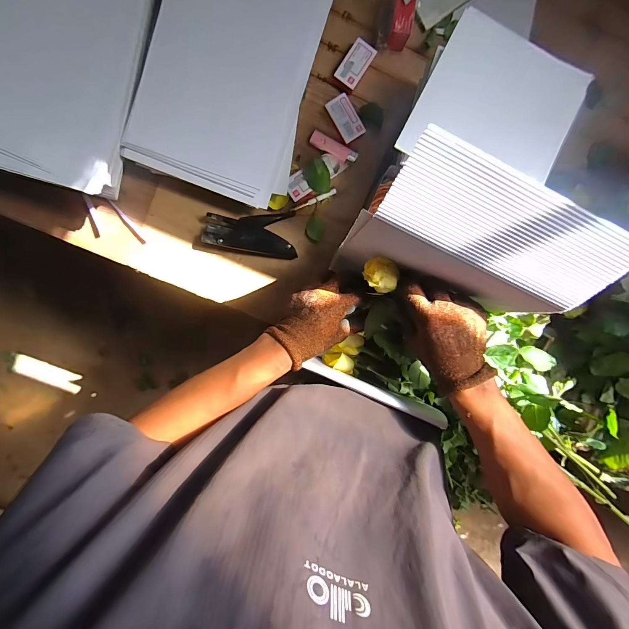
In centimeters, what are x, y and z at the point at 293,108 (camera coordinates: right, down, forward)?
(-3.3, -31.9, 48.5)

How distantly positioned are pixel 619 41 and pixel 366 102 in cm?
43.4

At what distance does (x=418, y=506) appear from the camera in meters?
0.26

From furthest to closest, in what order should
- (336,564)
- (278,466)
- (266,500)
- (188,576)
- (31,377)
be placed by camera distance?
(31,377)
(278,466)
(266,500)
(336,564)
(188,576)

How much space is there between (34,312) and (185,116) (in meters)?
1.47

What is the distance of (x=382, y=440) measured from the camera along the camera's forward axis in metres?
0.36

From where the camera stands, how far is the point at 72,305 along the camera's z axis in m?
1.41

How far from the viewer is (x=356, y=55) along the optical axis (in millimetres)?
492

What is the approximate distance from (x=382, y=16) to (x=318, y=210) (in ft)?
1.01

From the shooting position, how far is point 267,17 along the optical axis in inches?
18.86

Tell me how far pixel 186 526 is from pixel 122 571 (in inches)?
1.51

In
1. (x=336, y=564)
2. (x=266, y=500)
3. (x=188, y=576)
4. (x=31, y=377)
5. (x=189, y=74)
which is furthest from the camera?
(x=31, y=377)

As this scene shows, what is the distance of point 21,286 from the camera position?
4.650ft

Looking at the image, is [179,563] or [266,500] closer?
[179,563]

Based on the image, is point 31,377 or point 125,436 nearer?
point 125,436

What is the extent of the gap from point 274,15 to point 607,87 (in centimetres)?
55.7

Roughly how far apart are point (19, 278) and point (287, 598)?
1838 millimetres

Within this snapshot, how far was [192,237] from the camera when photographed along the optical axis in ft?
1.74

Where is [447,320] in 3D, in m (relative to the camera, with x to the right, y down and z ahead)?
(0.138, 0.006, 0.326)

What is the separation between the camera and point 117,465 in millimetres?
254

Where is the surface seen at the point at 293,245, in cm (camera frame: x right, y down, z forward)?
(-3.5, -11.7, 53.1)

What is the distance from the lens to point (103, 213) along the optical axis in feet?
1.69

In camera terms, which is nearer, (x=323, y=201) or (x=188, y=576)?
(x=188, y=576)
